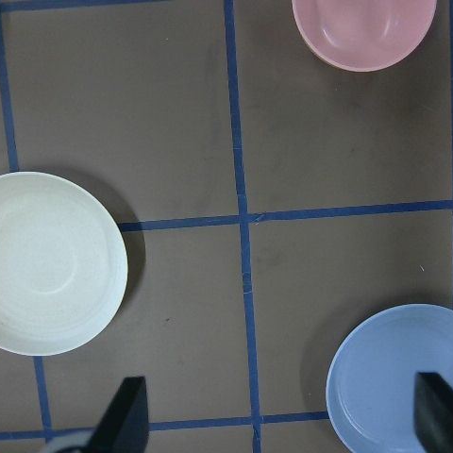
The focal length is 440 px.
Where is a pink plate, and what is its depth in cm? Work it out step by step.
Pixel: (358, 35)
Endpoints: (302, 35), (424, 35)
Size in the image = 424 − 302 = 122 px
Real size ≈ 11.6 cm
Depth = focal length × real size / size in the image = 440 × 11.6 / 122 = 41.8 cm
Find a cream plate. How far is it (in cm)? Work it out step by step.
Pixel: (34, 263)
Endpoints: (34, 173), (34, 354)
Size in the image = 354 − 173 = 181 px
Real size ≈ 20.1 cm
Depth = focal length × real size / size in the image = 440 × 20.1 / 181 = 48.9 cm
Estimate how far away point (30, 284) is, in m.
0.488
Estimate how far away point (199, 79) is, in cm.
46.8
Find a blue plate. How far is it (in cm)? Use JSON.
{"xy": [406, 340], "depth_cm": 50.3}
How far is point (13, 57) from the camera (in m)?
0.463
